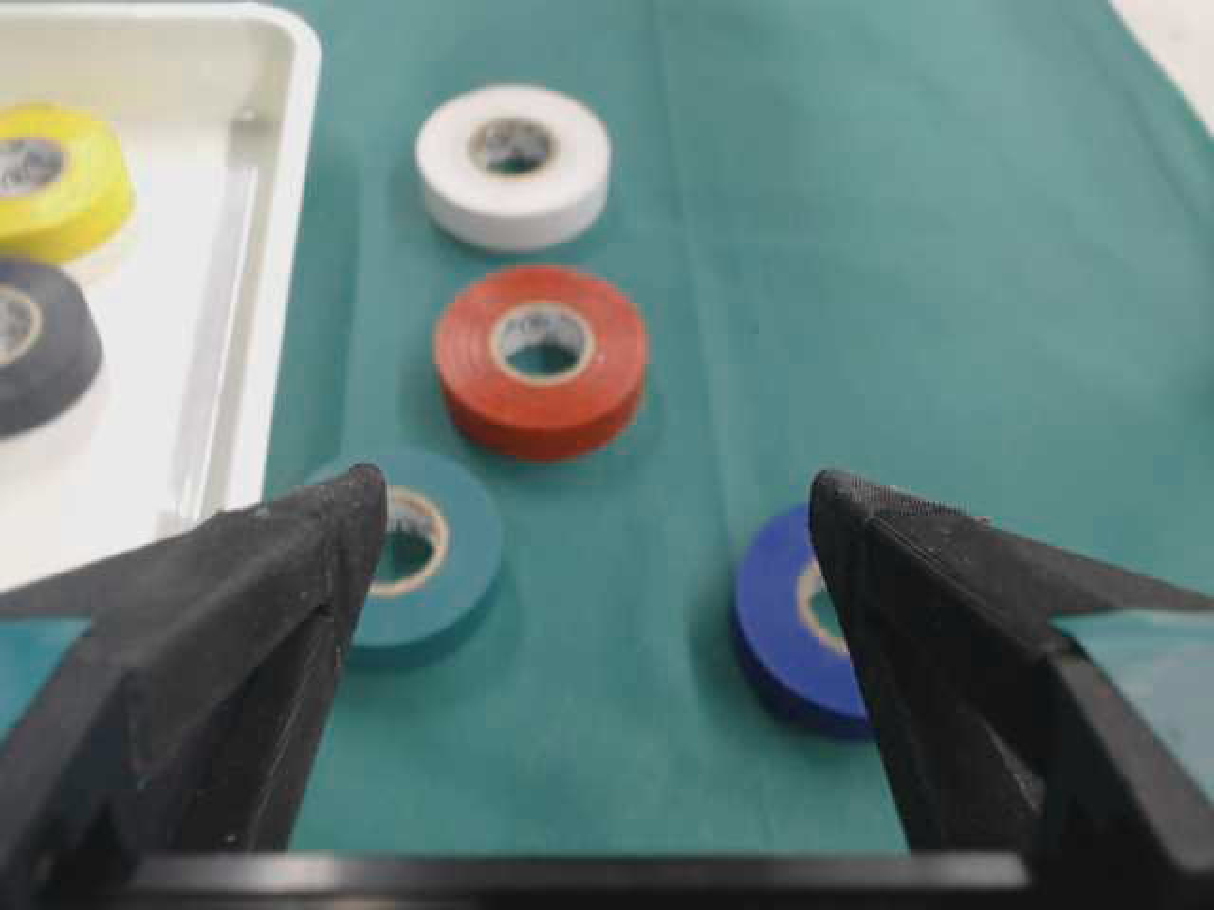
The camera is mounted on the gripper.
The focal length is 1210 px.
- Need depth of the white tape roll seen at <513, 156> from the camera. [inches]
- about 19.4 in
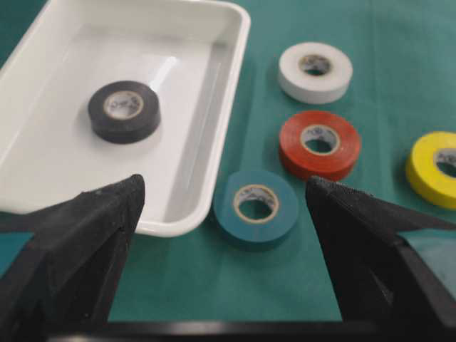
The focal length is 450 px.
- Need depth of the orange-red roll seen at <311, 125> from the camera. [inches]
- about 16.7 in
